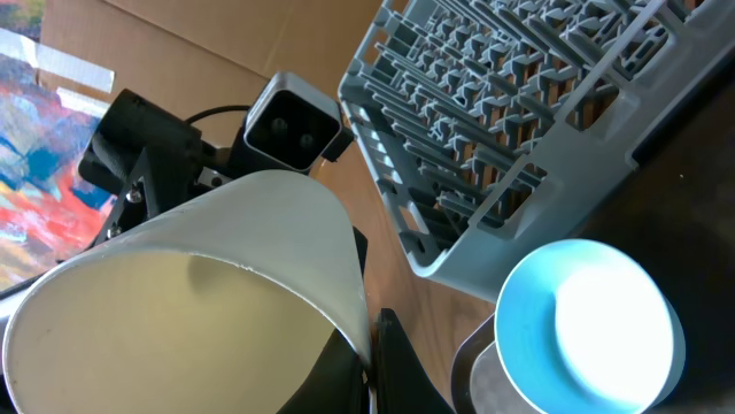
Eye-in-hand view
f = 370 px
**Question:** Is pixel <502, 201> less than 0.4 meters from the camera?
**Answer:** yes

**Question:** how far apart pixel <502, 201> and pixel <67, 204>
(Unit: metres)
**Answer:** 1.024 meters

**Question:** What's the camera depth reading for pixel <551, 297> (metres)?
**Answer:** 0.305 meters

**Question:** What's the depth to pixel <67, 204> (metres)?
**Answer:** 0.894 meters

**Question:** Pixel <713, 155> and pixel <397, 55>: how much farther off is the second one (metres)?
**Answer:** 0.414 meters

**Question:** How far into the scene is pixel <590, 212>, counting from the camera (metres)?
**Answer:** 0.293 meters

